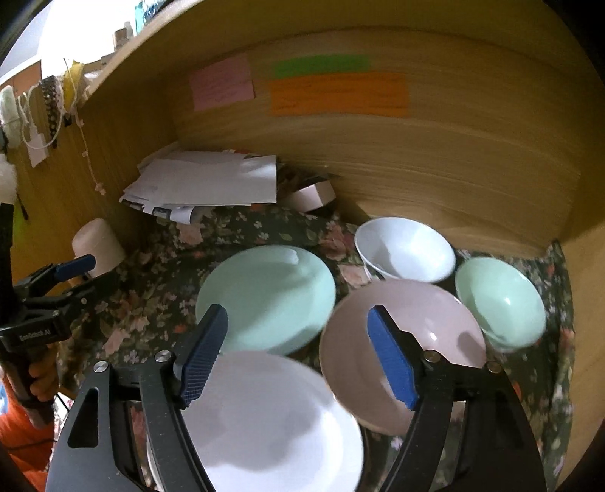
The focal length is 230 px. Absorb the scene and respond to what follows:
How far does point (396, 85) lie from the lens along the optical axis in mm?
221

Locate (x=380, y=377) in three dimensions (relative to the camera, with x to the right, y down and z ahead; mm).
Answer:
(84, 123, 197)

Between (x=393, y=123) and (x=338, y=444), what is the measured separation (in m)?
0.359

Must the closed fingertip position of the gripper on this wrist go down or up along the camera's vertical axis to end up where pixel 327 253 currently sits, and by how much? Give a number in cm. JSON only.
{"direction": "up", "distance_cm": 3.5}

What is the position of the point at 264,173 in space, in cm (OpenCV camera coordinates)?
(-4.3, -10.7, 30.6)

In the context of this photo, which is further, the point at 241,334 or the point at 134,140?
the point at 134,140

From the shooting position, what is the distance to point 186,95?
0.349 meters

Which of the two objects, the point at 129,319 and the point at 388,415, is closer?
the point at 388,415

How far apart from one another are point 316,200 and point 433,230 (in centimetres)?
18.2

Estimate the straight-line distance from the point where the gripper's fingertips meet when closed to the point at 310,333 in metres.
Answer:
0.124

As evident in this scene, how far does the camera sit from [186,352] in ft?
0.238

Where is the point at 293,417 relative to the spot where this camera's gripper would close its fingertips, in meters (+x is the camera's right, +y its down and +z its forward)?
(-0.003, 0.113, 0.045)

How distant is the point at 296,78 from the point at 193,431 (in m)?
0.447

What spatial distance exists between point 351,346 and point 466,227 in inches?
10.31

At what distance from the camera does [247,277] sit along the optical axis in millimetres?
332

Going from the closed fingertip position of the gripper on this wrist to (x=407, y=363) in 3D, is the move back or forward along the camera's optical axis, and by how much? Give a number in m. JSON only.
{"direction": "back", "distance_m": 0.062}

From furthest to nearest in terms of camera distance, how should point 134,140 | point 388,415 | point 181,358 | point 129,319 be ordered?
point 134,140, point 129,319, point 388,415, point 181,358

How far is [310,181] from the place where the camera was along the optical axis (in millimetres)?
319

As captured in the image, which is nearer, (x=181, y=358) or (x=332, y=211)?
(x=181, y=358)

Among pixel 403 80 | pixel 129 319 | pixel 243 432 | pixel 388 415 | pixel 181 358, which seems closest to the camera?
pixel 181 358

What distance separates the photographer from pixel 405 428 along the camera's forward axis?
12.1cm

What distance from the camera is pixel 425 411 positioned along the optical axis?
0.046m

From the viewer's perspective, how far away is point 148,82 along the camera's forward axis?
0.305 metres

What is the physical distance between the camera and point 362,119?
0.274 metres

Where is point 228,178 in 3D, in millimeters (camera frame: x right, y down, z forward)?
(-92, -100, 301)

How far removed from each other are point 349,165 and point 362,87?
123 millimetres

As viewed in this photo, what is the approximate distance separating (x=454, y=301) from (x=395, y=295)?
0.212 feet
